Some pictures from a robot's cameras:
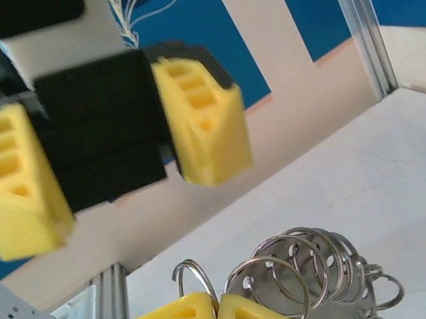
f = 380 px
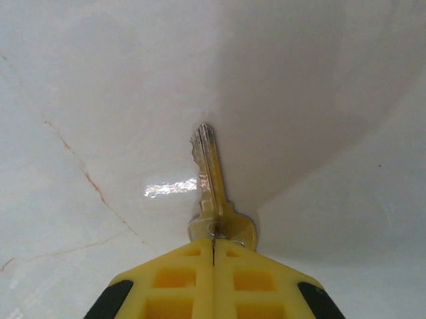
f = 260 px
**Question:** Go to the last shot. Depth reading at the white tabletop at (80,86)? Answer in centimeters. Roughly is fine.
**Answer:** 9 cm

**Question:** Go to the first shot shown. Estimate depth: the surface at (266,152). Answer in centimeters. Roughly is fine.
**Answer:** 85 cm

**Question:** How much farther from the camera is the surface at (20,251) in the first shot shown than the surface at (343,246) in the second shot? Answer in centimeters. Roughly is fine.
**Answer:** 3 cm

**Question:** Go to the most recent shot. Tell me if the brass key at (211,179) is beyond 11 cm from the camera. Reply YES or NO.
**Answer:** NO

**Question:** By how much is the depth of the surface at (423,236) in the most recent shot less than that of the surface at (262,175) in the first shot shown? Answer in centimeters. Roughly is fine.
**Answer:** 79 cm

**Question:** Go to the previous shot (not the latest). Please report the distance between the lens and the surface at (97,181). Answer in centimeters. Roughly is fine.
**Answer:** 19 cm

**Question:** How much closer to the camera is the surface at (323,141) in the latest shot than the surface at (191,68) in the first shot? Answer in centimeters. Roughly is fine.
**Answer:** 8 cm

